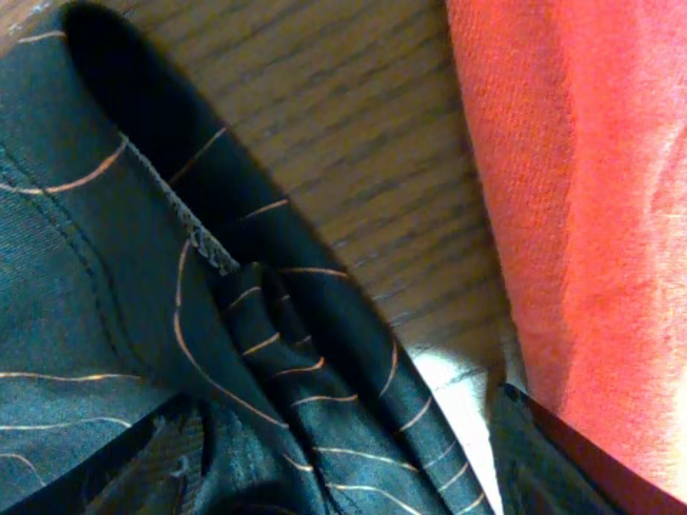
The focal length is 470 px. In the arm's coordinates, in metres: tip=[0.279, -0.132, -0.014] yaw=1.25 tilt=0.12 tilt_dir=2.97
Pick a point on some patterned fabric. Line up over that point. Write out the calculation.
Patterned fabric: at (78, 308)
Spot straight below the gripper: (341, 425)
Gap right in the image ≈ -0.048 m
Gap up in the image ≈ 0.027 m
Image right, in the arm's axes = (cos(yaw), sin(yaw)) = (cos(1.25), sin(1.25)) = (0.315, 0.949)
Image up, in the arm's axes = (-sin(yaw), cos(yaw)) = (-0.949, 0.315)
Move = gap right · image right + gap up · image up = -0.048 · (0.315, 0.949) + 0.027 · (-0.949, 0.315) = (-0.041, -0.037) m
Target = tip + move = (0.279, -0.132) + (-0.041, -0.037) = (0.238, -0.169) m
Distance to move = √((-0.041)² + (-0.037)²) = 0.055 m
Lined up before the move (within 0.02 m)? 0.055 ≥ 0.02, so no
